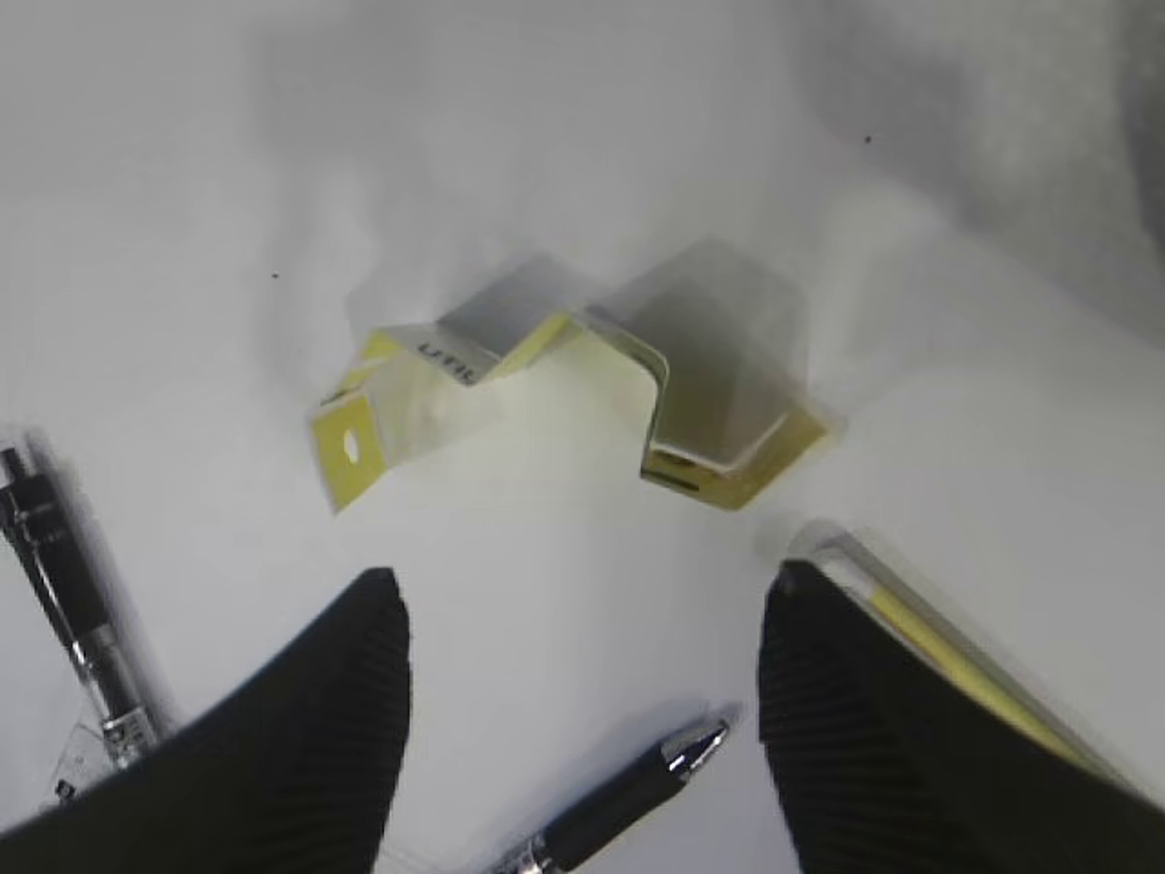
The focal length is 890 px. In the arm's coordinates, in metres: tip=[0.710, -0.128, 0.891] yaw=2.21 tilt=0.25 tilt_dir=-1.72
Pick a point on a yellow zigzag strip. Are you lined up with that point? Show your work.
Yellow zigzag strip: pixel (714, 481)
Spot straight below the gripper: (640, 411)
Error right in the picture ≈ 0.018 m
Error up in the picture ≈ -0.011 m
Picture right, in the arm's axes = (cos(yaw), sin(yaw)) = (cos(2.21), sin(2.21)) = (-0.597, 0.803)
Picture up, in the arm's axes = (-sin(yaw), cos(yaw)) = (-0.803, -0.597)
Move = error right · picture right + error up · picture up = 0.018 · (-0.597, 0.803) + (-0.011) · (-0.803, -0.597) = (-0.002, 0.021) m
Goal = tip + move = (0.710, -0.128) + (-0.002, 0.021) = (0.708, -0.107) m
Length of the move = √((-0.002)² + 0.021²) = 0.021 m
Lined up (within 0.02 m)? 0.021 ≥ 0.02, so no
